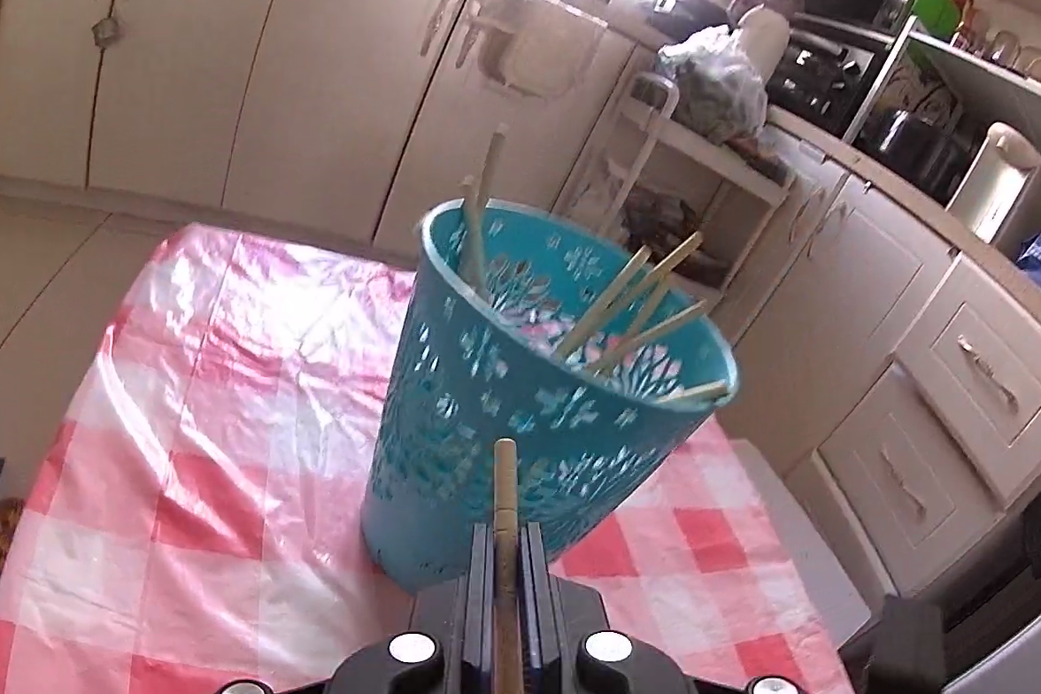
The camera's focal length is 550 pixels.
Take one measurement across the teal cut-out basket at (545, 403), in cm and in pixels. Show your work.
True size ≈ 18.8 cm
Edge pixels: (366, 543), (626, 254)
Apparent size = sqrt((626 - 366)^2 + (543 - 254)^2) = 389 px
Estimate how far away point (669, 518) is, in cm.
36.8
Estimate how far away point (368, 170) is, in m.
1.078
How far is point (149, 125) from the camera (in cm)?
89.1
